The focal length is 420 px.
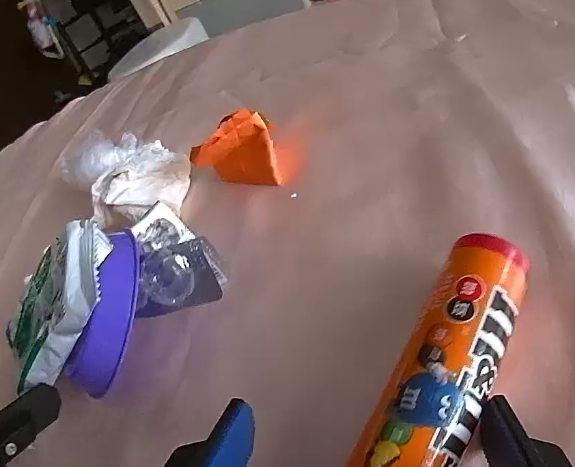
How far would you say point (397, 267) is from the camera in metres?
0.151

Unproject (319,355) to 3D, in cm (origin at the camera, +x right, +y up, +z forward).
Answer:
(1.1, -4.1, 13.9)

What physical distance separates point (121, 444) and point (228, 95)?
0.243m

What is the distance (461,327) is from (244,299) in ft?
0.304

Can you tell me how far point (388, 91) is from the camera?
0.763ft

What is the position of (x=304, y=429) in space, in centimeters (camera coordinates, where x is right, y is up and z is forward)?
(0.4, -6.2, 12.4)

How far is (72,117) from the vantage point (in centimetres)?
45.6

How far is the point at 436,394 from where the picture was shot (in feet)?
0.306

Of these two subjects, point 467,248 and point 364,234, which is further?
point 364,234

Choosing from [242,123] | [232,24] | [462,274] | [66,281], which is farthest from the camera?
[232,24]

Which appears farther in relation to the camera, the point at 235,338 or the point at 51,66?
the point at 51,66

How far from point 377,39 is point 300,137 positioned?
12.3 centimetres

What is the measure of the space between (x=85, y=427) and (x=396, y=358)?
0.460 ft

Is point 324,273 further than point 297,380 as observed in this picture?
Yes

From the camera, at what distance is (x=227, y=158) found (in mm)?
209

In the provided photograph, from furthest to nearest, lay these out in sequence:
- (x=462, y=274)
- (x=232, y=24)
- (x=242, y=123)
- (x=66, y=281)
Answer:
(x=232, y=24) > (x=242, y=123) > (x=66, y=281) > (x=462, y=274)

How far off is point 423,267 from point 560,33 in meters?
0.223

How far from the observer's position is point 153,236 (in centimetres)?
17.4

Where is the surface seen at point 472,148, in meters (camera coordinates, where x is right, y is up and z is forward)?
(0.083, 0.041, 0.177)

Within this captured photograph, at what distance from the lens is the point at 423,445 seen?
0.087 m

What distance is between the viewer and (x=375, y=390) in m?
0.123

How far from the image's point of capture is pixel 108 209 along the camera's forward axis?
23.3 cm
